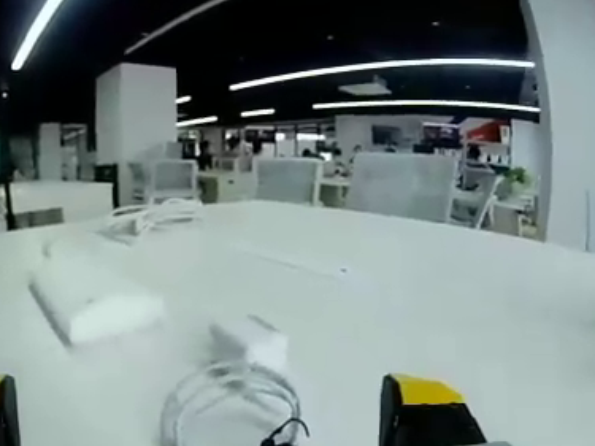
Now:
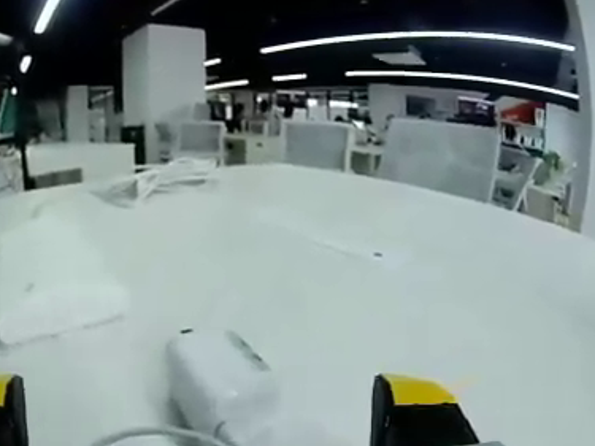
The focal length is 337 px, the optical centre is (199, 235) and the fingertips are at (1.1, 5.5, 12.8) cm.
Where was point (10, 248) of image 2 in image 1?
[49, 274]
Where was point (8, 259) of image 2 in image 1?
[54, 281]
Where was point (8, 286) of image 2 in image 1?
[67, 300]
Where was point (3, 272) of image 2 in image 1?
[53, 291]
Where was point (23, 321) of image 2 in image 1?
[89, 325]
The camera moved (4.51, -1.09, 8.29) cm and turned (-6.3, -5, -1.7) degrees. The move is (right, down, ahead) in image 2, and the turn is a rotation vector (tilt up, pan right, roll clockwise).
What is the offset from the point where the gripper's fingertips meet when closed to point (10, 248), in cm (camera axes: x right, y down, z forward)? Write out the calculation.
In image 1: (49, 274)
Lens distortion: too large to triangulate
Depth: about 29.2 cm
Right of the camera: about -18.4 cm
Down from the camera: about 1.3 cm
From the fingertips = (right, down, depth) - fingertips = (-18.4, 1.3, 29.2) - (1.1, 5.5, 12.8) = (-19.5, -4.2, 16.4) cm
If I closed now, would that point be between the fingertips? no
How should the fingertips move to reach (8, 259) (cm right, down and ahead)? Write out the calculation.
In image 1: (54, 281)
Lens distortion: too large to triangulate
Depth: about 26.1 cm
Right of the camera: about -16.7 cm
Down from the camera: about 2.1 cm
From the fingertips = (right, down, depth) - fingertips = (-16.7, 2.1, 26.1) - (1.1, 5.5, 12.8) = (-17.8, -3.4, 13.3) cm
If I closed now, would that point be between the fingertips? no
